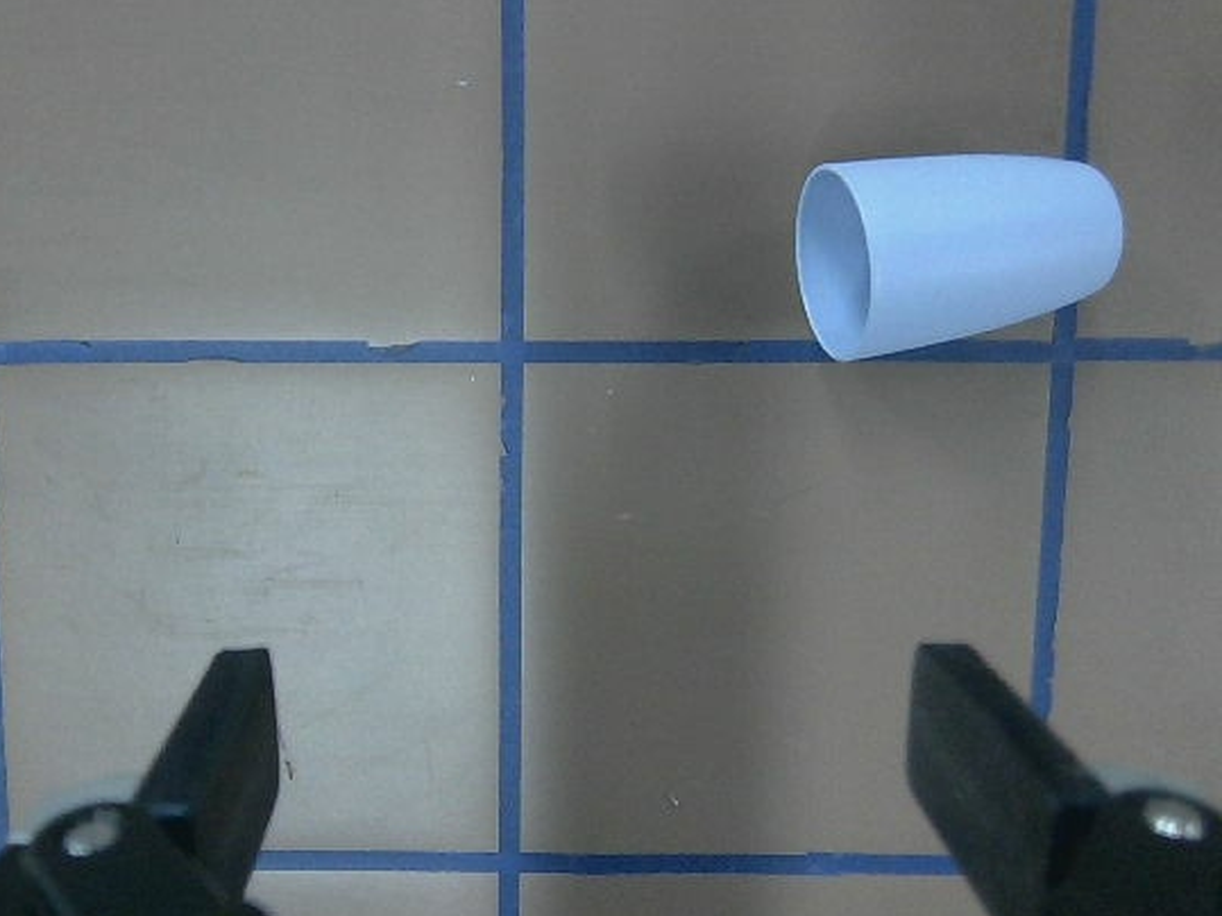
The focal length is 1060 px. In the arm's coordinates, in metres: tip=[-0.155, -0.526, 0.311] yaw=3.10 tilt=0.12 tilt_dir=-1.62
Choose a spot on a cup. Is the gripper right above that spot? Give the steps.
Cup: at (917, 248)
Going straight down, the gripper lands at: (557, 439)
Gap right in the image ≈ 0.128 m
Gap up in the image ≈ 0.076 m
Image right, in the arm's axes = (cos(yaw), sin(yaw)) = (cos(3.10), sin(3.10)) = (-0.999, 0.042)
Image up, in the arm's axes = (-sin(yaw), cos(yaw)) = (-0.042, -0.999)
Move = gap right × image right + gap up × image up = 0.128 × (-0.999, 0.042) + 0.076 × (-0.042, -0.999) = (-0.131, -0.071) m
Goal = tip + move = (-0.155, -0.526) + (-0.131, -0.071) = (-0.286, -0.597) m
Distance to move = √((-0.131)² + (-0.071)²) = 0.149 m
Lined up (within 0.02 m)? 0.149 ≥ 0.02, so no
